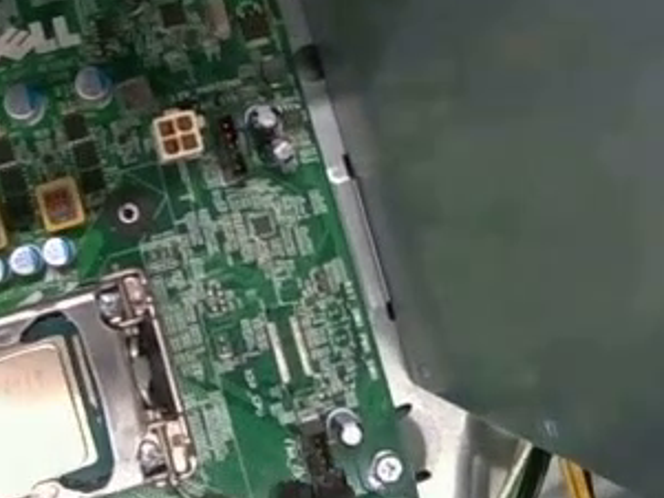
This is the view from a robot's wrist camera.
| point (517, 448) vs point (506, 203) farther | Point (517, 448) |
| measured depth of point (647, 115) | 105 millimetres |
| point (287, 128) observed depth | 215 millimetres |
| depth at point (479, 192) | 157 millimetres |
